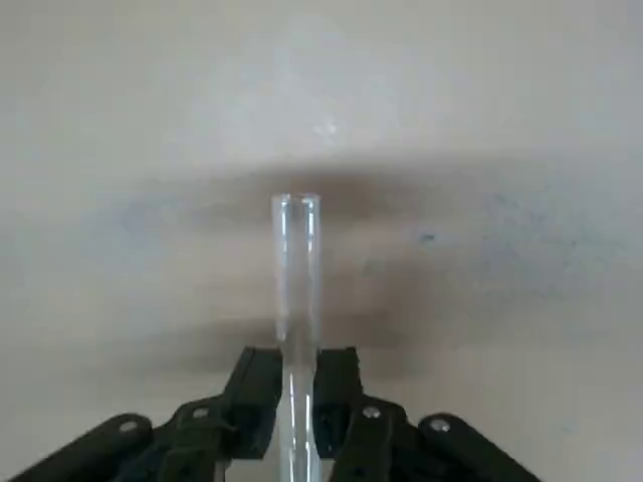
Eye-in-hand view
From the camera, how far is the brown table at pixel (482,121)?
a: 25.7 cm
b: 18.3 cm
b
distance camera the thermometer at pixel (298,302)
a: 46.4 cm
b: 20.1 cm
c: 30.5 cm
b
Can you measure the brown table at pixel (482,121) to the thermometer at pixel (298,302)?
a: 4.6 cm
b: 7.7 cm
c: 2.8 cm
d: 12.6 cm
d
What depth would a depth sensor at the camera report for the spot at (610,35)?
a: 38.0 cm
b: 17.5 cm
b
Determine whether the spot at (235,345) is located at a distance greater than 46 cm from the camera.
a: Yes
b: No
b
